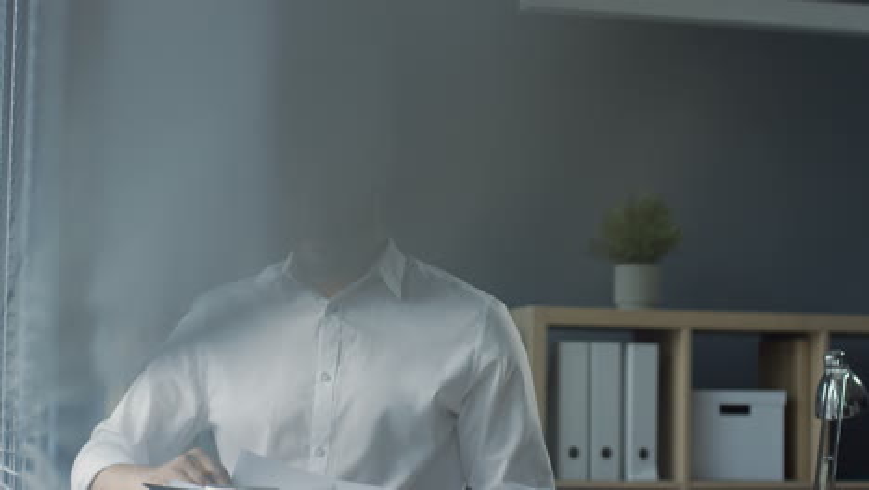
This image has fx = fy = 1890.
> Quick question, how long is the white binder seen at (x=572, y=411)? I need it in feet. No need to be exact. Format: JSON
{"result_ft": 1}
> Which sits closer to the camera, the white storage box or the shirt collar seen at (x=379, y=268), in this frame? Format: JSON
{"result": "shirt collar"}
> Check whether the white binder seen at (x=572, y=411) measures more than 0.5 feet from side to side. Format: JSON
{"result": false}
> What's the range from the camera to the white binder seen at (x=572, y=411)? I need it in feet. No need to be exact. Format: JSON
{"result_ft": 15}
